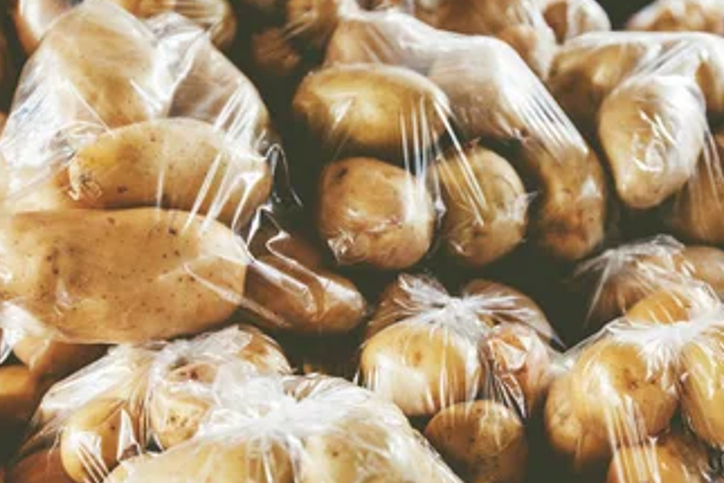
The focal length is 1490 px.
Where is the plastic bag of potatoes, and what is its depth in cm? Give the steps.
Location: (142, 196)
Opposite edges: (21, 84), (345, 331)
Apparent span = √((345 − 21)² + (331 − 84)²) = 407 px
True span ≈ 22.5 cm
Distance = focal length × true span ÷ apparent span = 1490 × 22.5 ÷ 407 = 82.4 cm
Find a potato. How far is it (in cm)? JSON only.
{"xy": [113, 272], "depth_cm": 78.9}
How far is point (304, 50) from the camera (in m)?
1.027
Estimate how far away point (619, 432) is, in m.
0.789
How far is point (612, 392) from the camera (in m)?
0.788
